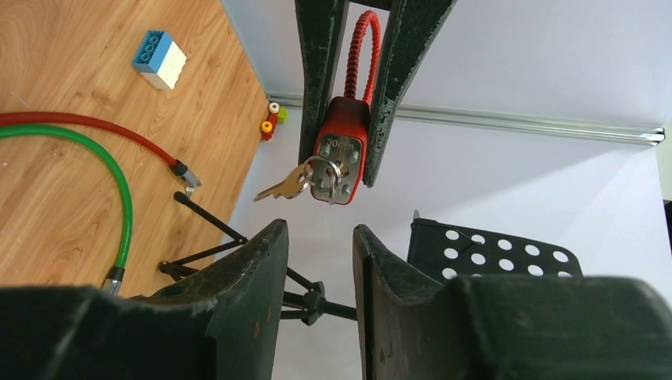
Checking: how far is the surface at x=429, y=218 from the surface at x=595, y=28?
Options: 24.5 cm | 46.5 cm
46.5 cm
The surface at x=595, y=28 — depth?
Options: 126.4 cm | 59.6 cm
59.6 cm
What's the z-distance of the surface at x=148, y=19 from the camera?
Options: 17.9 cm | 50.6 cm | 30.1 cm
50.6 cm
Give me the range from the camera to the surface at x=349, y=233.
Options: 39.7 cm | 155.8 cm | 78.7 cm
78.7 cm
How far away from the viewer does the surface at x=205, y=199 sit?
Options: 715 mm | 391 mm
715 mm
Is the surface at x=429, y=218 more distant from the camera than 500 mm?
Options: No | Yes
Yes
